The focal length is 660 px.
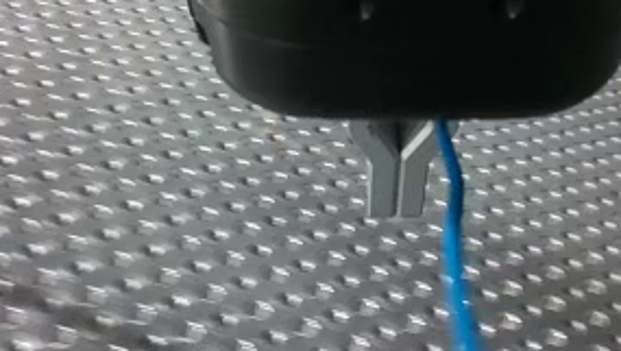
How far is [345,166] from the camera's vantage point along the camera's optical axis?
347mm

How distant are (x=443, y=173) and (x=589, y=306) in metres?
0.100

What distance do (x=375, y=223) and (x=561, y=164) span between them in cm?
13.8

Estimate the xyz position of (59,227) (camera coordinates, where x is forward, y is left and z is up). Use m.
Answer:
(0.281, 0.103, -0.022)

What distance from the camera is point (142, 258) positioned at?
27.6 centimetres

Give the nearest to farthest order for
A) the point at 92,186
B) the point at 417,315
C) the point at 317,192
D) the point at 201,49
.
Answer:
the point at 417,315 < the point at 92,186 < the point at 317,192 < the point at 201,49

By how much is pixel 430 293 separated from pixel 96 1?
0.943 feet

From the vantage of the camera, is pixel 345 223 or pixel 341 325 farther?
pixel 345 223

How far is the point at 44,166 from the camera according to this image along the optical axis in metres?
0.306

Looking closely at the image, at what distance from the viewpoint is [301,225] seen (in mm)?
307

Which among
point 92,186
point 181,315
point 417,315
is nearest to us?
point 181,315

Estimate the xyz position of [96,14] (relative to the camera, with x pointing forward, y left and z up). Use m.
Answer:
(0.418, 0.133, 0.101)

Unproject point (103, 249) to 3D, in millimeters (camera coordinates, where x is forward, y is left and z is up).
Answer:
(277, 84, -30)

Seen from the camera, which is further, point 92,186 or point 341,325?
point 92,186

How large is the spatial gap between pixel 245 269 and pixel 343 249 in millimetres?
47

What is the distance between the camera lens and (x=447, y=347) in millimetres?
269

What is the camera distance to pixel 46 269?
0.866 feet

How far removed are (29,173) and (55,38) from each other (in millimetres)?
117

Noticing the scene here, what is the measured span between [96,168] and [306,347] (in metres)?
0.131

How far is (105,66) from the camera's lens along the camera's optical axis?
0.377m

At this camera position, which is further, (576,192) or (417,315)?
(576,192)

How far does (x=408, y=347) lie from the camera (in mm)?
266

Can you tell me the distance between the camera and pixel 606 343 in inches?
11.27
